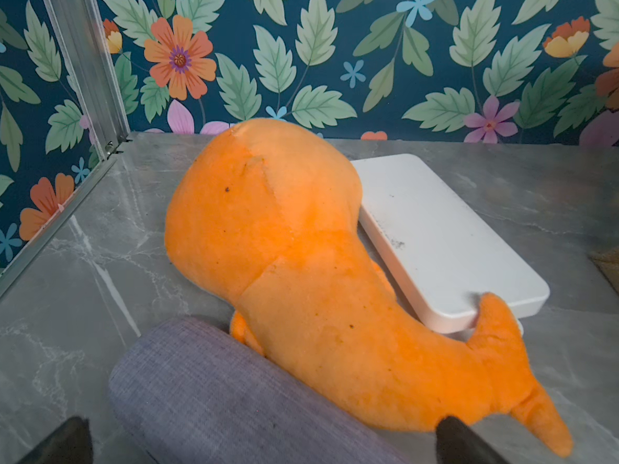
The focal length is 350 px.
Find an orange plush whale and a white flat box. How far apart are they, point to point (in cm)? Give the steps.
Orange plush whale: at (300, 273), depth ≈ 17.6 cm
White flat box: at (445, 239), depth ≈ 20.5 cm
Difference across the image ≈ 8.9 cm
Depth difference = 20.5 - 17.6 = 2.9 cm
Distance = √(difference across the image² + depth difference²) = √(8.9² + 2.9²) = 9.4 cm
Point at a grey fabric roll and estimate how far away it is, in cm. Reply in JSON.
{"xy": [244, 435], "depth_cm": 14.6}
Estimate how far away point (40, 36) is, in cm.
36.8
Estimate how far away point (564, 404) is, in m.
0.189
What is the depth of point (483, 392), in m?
0.150
